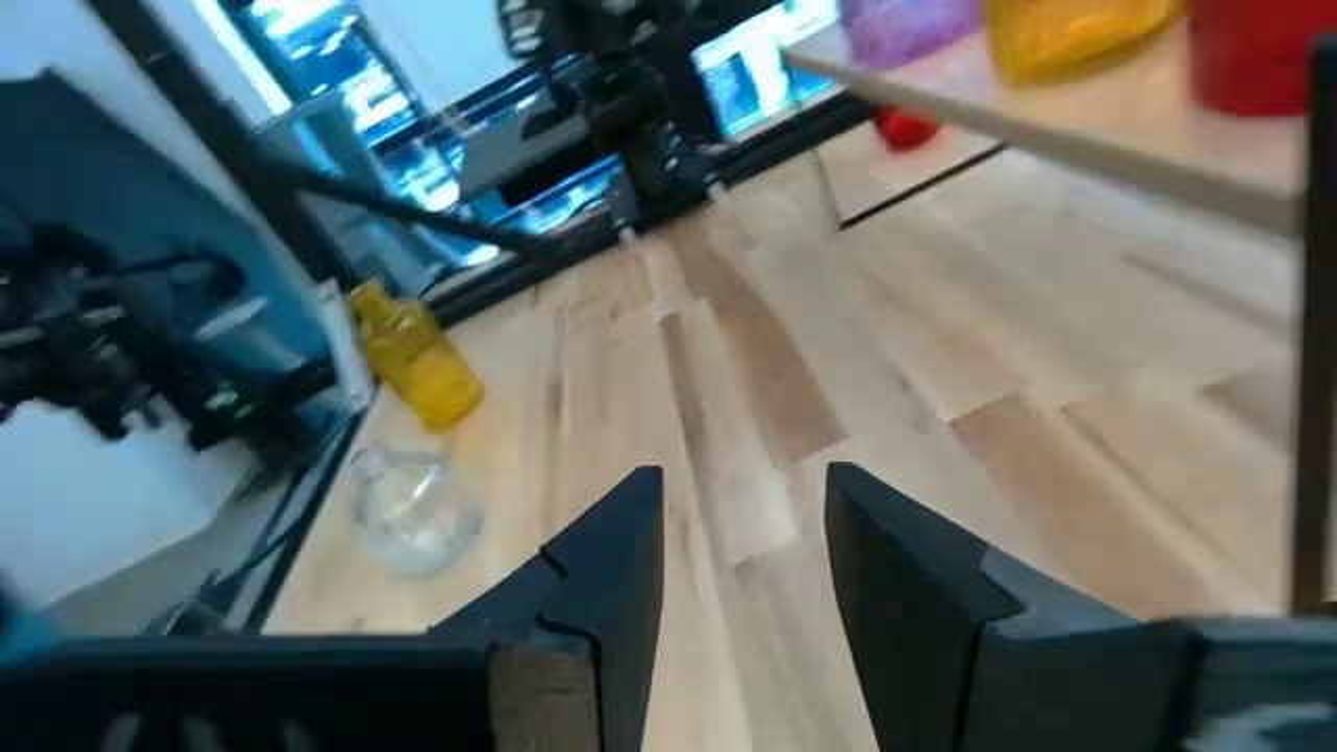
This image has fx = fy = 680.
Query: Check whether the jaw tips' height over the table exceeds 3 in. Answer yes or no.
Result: Yes
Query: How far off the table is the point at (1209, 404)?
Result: 0.0 in
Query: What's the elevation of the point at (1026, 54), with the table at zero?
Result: 6.2 in
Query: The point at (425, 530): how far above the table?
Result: 1.0 in
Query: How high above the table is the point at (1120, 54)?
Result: 5.8 in
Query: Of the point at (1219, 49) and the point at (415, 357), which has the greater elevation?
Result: The point at (1219, 49)
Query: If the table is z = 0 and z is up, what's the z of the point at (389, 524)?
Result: 1.6 in
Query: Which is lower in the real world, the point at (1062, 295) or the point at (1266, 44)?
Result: The point at (1062, 295)
